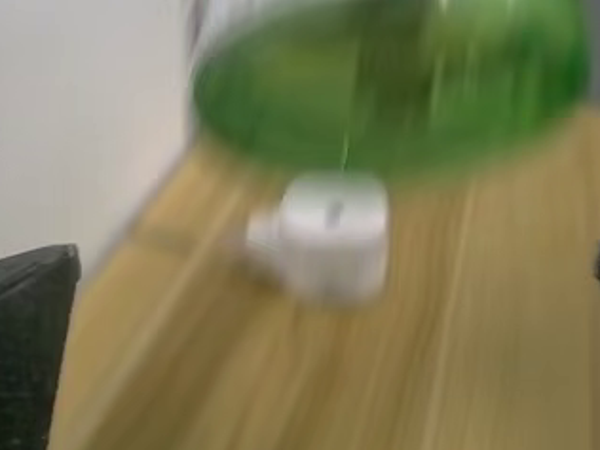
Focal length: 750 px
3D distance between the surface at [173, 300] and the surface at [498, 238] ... 188 mm.
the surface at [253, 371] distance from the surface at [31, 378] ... 282 mm.
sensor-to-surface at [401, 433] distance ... 328 mm.
